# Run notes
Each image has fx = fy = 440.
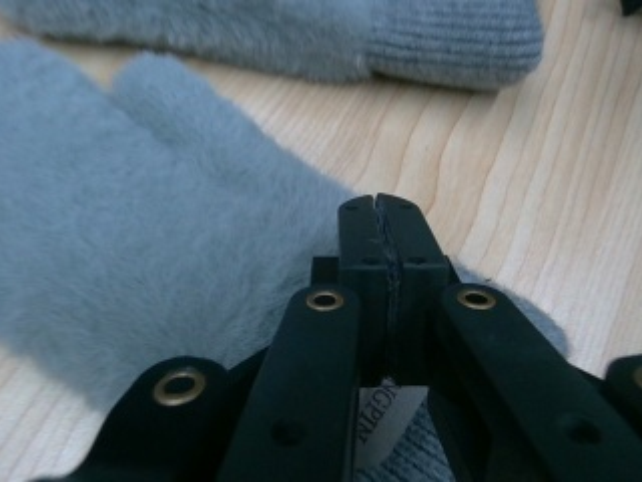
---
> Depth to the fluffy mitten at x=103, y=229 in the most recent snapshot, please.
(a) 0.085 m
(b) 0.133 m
b
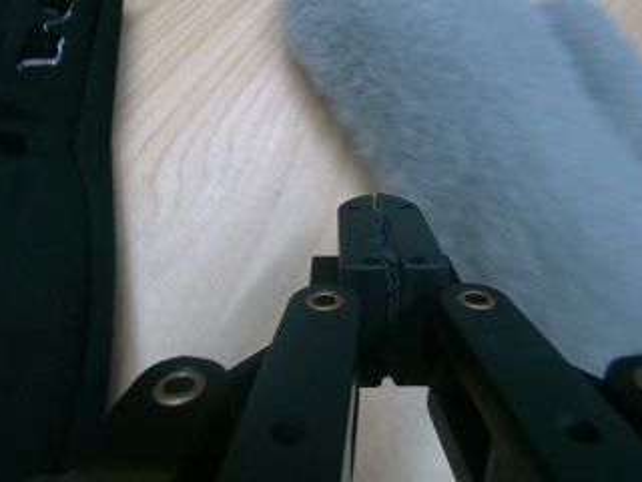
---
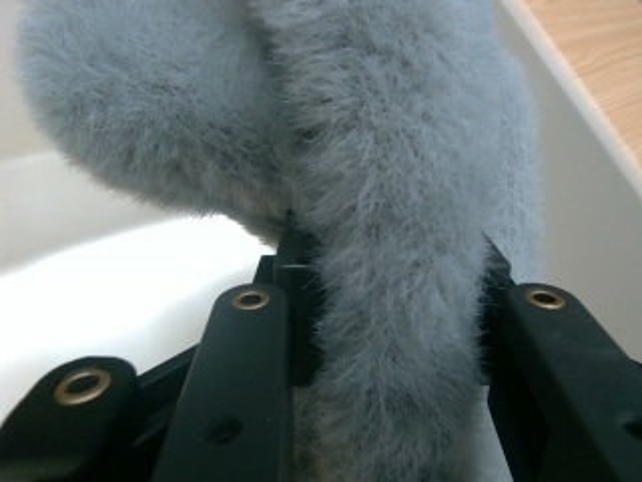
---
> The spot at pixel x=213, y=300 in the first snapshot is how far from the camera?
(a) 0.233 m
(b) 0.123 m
b
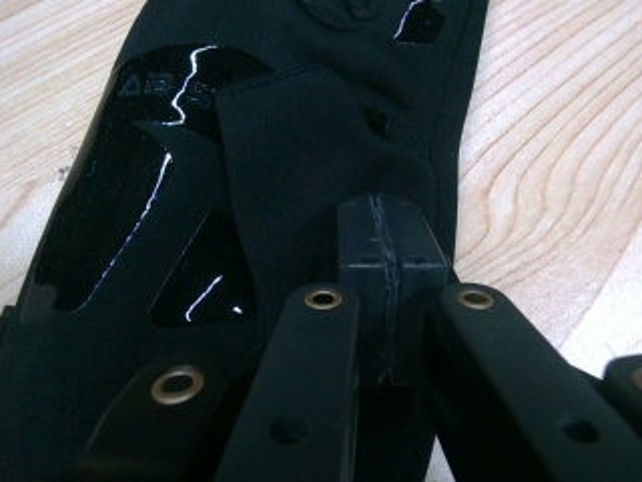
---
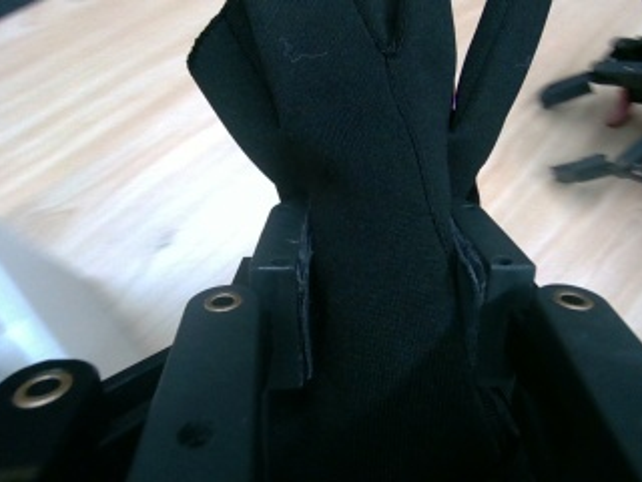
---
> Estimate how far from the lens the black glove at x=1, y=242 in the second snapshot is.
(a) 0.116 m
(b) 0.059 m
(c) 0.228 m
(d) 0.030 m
a
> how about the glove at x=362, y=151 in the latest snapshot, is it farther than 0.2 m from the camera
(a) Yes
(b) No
b
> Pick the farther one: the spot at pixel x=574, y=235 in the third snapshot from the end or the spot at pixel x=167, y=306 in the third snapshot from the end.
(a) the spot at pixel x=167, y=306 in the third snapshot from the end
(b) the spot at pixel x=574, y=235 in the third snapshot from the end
b
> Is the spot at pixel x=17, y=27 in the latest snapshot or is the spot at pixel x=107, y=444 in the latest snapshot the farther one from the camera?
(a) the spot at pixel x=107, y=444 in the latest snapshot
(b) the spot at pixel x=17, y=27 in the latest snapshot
b
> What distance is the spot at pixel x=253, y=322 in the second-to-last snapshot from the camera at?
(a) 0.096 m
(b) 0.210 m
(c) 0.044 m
a
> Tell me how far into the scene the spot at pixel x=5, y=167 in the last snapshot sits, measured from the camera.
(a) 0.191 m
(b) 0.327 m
b
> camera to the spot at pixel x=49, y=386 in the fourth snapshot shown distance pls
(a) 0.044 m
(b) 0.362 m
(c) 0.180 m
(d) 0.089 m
d
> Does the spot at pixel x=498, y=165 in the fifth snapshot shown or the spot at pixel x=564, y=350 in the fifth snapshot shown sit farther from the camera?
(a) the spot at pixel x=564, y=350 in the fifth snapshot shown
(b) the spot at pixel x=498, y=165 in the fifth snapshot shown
b
